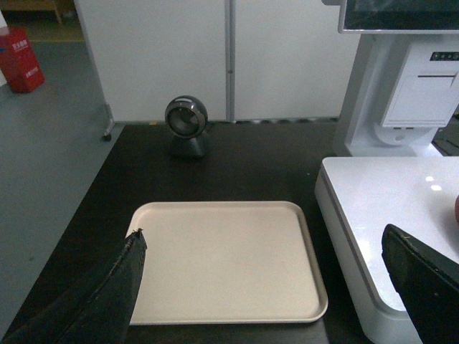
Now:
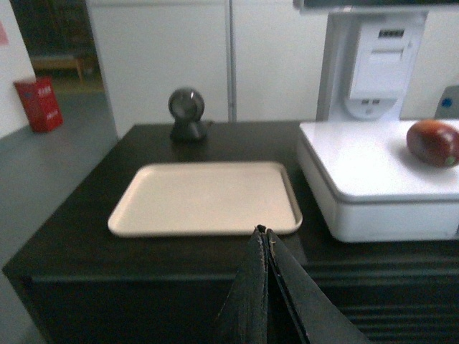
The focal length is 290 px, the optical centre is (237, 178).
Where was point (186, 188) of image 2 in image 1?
[191, 239]
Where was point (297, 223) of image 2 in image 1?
[322, 307]
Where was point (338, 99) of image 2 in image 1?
[366, 122]
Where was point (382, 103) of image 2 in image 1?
[417, 129]
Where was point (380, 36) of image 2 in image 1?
[431, 60]
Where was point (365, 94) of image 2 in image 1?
[401, 122]
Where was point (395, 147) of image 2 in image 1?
[438, 211]
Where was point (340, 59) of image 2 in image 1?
[375, 79]
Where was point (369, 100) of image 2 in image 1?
[403, 127]
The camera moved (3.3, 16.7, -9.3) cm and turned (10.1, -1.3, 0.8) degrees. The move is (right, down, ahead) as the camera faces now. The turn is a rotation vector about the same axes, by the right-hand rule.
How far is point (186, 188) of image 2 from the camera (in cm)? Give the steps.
In image 1: (191, 239)
Lens distortion: small
Corrected for the turn = (191, 239) rotated by (-10.1, 1.3, -0.8) degrees = (197, 295)
Disparity in y = 295 - 188 = 107 px
Pixels from centre = 295 - 178 = 117 px
Depth = (focal length * move down - pixels from centre * move ahead) / disparity = (290 * 16.7 - 117 * (-9.3)) / 107 = (4843 - (-1088.1)) / 107 = 5931.1 / 107 = 55.4 cm
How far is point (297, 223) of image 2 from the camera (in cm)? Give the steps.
In image 1: (322, 307)
Lens distortion: small
Corrected for the turn = (322, 307) rotated by (-10.1, 1.3, -0.8) degrees = (341, 374)
Disparity in y = 374 - 223 = 151 px
Pixels from centre = 374 - 178 = 196 px
Depth = (focal length * move down - pixels from centre * move ahead) / disparity = (290 * 16.7 - 196 * (-9.3)) / 151 = (4843 - (-1822.8)) / 151 = 6665.8 / 151 = 44.1 cm
